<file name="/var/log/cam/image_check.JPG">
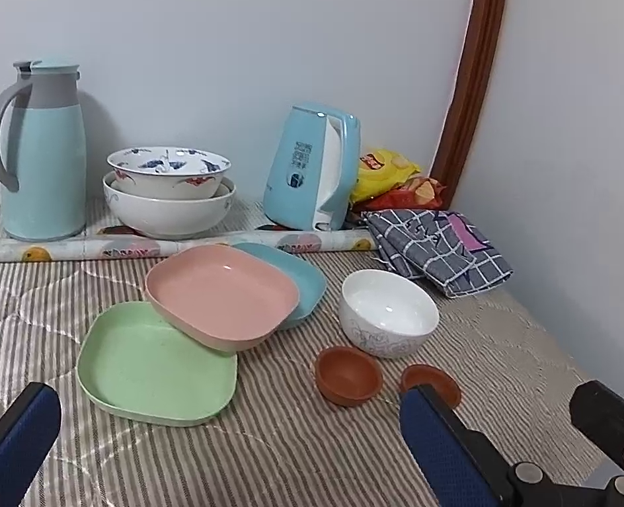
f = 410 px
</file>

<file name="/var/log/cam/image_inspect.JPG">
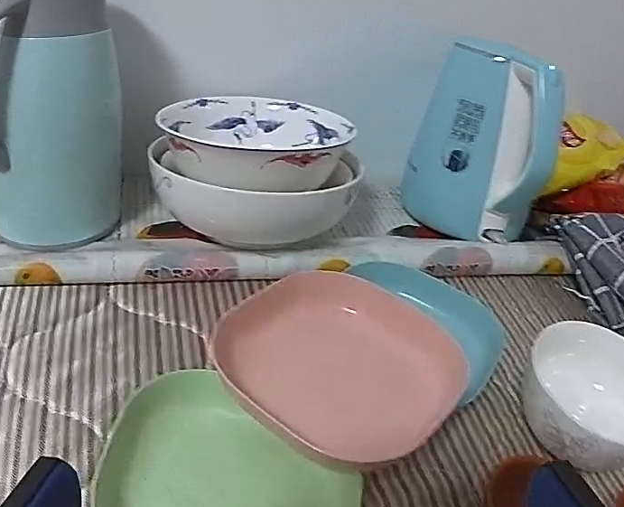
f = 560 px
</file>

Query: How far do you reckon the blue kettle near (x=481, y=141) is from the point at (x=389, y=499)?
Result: 35.4 cm
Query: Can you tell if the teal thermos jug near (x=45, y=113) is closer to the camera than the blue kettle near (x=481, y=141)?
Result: Yes
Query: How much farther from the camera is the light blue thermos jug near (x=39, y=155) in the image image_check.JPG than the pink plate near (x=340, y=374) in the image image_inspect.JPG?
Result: 6.4 cm
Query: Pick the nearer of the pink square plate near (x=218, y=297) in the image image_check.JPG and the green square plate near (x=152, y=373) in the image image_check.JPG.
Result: The green square plate
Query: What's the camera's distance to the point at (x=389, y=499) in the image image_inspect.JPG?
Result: 31.0 cm
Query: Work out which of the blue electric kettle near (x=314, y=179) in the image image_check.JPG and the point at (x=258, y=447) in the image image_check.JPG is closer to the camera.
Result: The point at (x=258, y=447) in the image image_check.JPG
